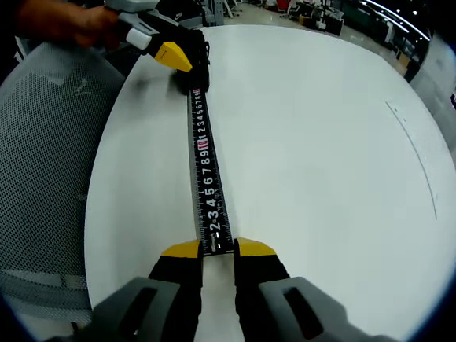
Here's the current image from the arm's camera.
the black tape measure, width
~23 millimeters.
How far does the camera sit from the black tape measure?
~114 millimeters.
